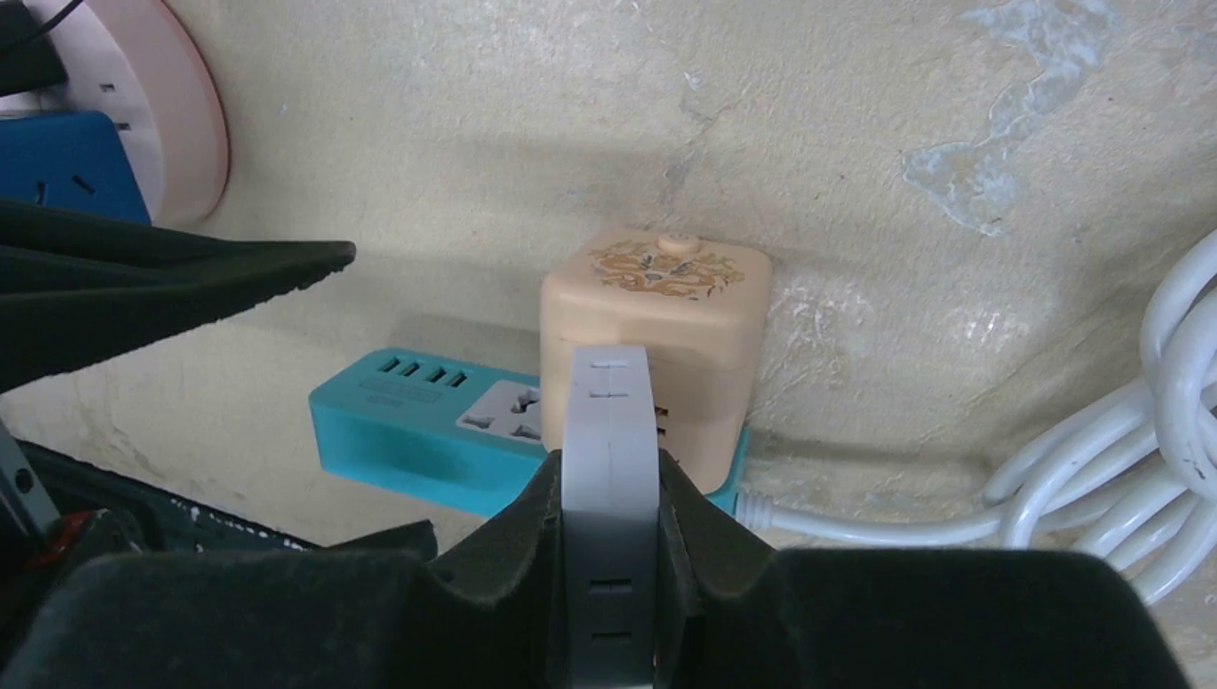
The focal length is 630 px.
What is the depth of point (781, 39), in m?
0.167
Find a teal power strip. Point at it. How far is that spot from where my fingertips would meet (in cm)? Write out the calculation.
Where the fingertips would meet: at (612, 463), depth ≈ 14.8 cm
Teal power strip: at (424, 419), depth ≈ 21.5 cm
Forward = object depth - fingertip depth = 21.5 - 14.8 = 6.7 cm
Right of the fingertips ≈ -6.6 cm
Down from the fingertips ≈ -0.3 cm
Straight-line distance = √(forward² + right² + down²) = √(6.7² + (-6.6)² + (-0.3)²) = 9.4 cm
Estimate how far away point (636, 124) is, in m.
0.190
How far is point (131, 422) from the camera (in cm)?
35.8
